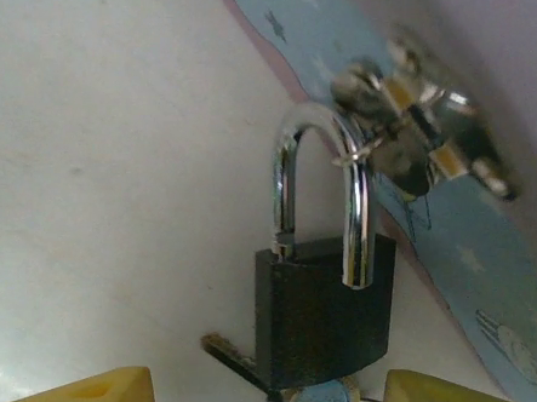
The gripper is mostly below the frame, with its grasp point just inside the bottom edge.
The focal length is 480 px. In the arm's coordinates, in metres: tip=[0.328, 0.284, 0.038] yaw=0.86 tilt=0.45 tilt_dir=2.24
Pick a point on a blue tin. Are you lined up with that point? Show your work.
Blue tin: pixel (485, 258)
Going straight down, the gripper lands at: (269, 383)
Error right in the image ≈ 0.032 m
Error up in the image ≈ 0.029 m
Image right, in the arm's axes = (cos(yaw), sin(yaw)) = (cos(0.86), sin(0.86)) = (0.652, 0.758)
Image up, in the arm's axes = (-sin(yaw), cos(yaw)) = (-0.758, 0.652)
Move = error right × image right + error up × image up = 0.032 × (0.652, 0.758) + 0.029 × (-0.758, 0.652) = (-0.001, 0.043) m
Goal = tip + move = (0.328, 0.284) + (-0.001, 0.043) = (0.327, 0.327) m
Length of the move = √((-0.001)² + 0.043²) = 0.043 m
Lined up (within 0.02 m)? 0.043 ≥ 0.02, so no
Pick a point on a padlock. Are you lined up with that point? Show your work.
Padlock: pixel (318, 319)
Going straight down, the gripper lands at: (269, 383)
Error right in the image ≈ 0.011 m
Error up in the image ≈ 0.013 m
Image right, in the arm's axes = (cos(yaw), sin(yaw)) = (cos(0.86), sin(0.86)) = (0.652, 0.758)
Image up, in the arm's axes = (-sin(yaw), cos(yaw)) = (-0.758, 0.652)
Move = error right × image right + error up × image up = 0.011 × (0.652, 0.758) + 0.013 × (-0.758, 0.652) = (-0.003, 0.017) m
Goal = tip + move = (0.328, 0.284) + (-0.003, 0.017) = (0.325, 0.301) m
Length of the move = √((-0.003)² + 0.017²) = 0.017 m
Lined up (within 0.02 m)? 0.017 < 0.02, so yes
